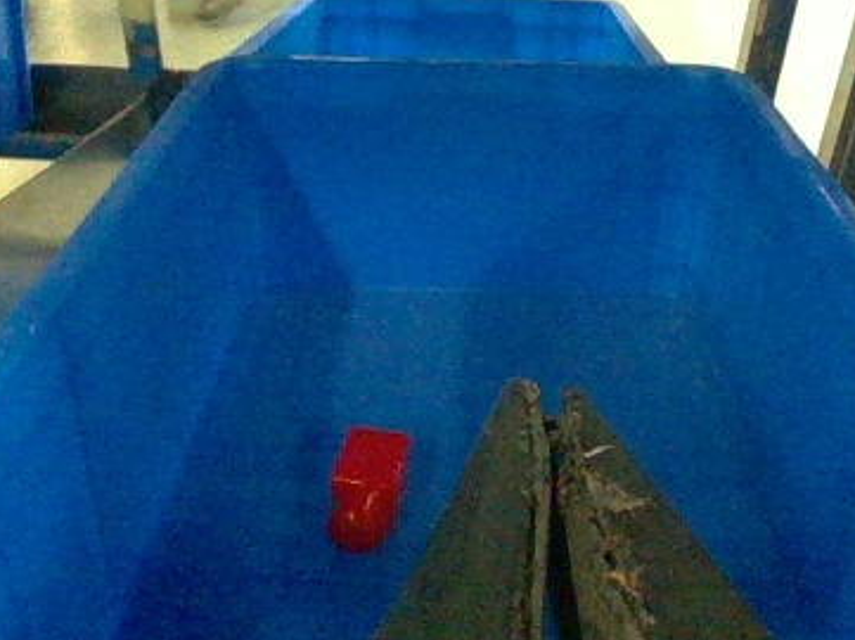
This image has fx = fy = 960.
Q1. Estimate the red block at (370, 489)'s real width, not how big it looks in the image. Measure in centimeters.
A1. My estimate is 3.4 centimeters.

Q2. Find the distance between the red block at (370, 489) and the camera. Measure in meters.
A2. 0.426 meters or so.

